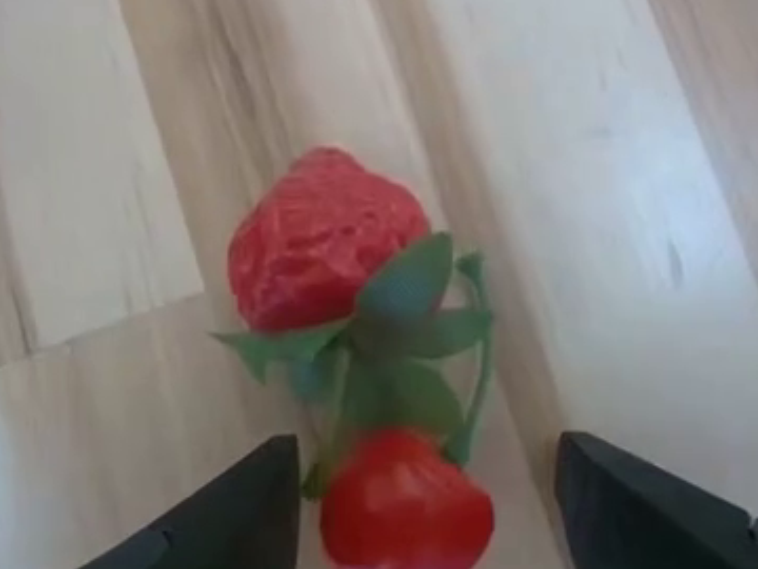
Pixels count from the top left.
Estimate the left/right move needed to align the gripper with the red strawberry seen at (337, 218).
1.4 cm to the left

